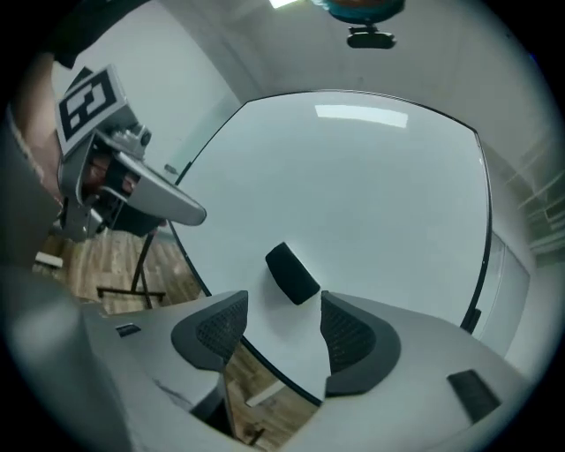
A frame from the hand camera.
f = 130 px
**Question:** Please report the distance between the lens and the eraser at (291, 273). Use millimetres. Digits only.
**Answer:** 216

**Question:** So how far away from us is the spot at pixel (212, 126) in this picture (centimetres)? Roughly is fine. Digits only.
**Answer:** 143

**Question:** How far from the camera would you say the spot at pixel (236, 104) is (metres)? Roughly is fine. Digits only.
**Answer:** 1.49

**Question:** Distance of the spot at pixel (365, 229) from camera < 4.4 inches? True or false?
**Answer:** False.

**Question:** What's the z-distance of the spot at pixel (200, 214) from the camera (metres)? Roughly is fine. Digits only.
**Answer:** 0.12

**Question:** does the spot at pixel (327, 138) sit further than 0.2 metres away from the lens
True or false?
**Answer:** True.

